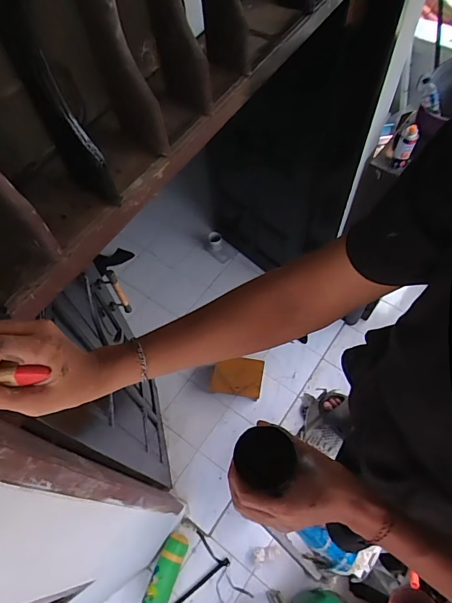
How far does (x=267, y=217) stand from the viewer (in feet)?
7.916

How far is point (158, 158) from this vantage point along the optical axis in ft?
1.838

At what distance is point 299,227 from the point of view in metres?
2.486

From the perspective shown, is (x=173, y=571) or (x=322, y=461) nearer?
(x=322, y=461)

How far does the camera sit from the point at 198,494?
7.102 feet

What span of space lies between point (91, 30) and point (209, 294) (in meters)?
2.385

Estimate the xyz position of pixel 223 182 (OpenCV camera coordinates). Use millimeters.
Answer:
(-11, -629, 2174)

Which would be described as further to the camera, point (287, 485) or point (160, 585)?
point (160, 585)

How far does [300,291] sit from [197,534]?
2046 mm

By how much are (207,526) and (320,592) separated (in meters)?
0.598

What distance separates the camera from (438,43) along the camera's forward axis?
183.2 cm

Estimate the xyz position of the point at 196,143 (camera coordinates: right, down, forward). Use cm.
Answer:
(-4.3, -22.7, 58.7)

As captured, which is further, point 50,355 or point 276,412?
point 276,412

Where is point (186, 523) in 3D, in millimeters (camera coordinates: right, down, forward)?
(-201, 1133, 2094)

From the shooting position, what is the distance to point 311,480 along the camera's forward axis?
0.402 m

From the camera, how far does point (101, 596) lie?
1932 millimetres

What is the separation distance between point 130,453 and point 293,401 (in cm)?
94.9

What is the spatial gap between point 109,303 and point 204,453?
42.16 inches

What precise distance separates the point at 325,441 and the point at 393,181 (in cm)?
98.3

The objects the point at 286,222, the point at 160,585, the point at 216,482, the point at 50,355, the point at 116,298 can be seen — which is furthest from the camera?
the point at 286,222

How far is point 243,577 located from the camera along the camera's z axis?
1965 mm

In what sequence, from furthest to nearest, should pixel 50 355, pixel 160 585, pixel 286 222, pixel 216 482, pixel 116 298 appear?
pixel 286 222 → pixel 216 482 → pixel 160 585 → pixel 116 298 → pixel 50 355

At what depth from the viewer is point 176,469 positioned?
217.7 centimetres
